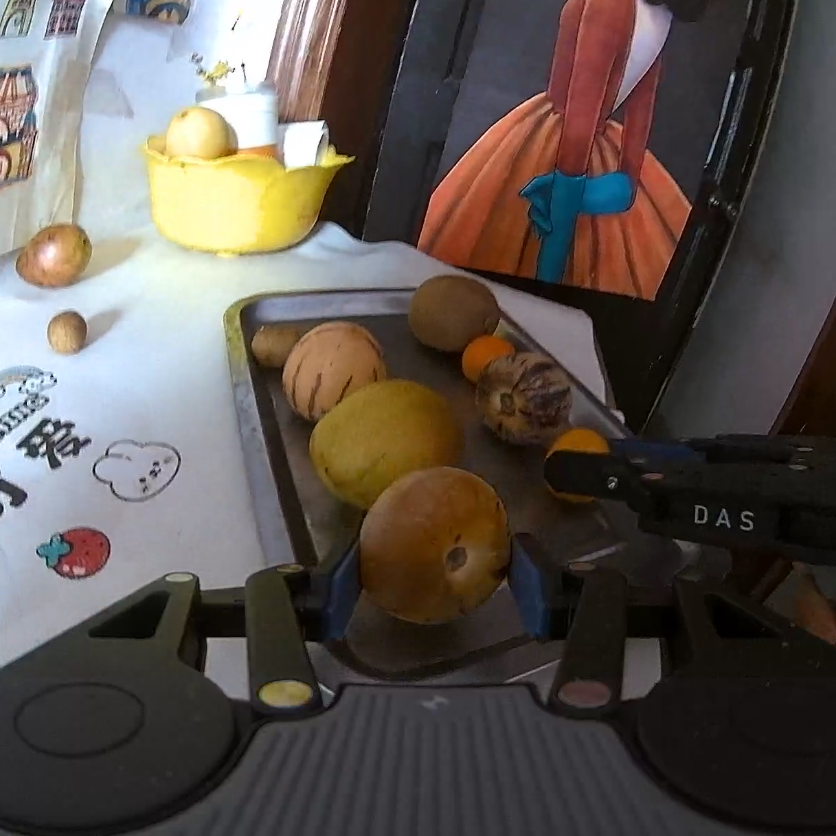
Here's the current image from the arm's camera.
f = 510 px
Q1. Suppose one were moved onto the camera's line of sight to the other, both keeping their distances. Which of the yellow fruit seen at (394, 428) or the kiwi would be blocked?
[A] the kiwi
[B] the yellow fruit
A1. A

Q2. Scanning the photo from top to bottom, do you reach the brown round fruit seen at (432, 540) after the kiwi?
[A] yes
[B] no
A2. A

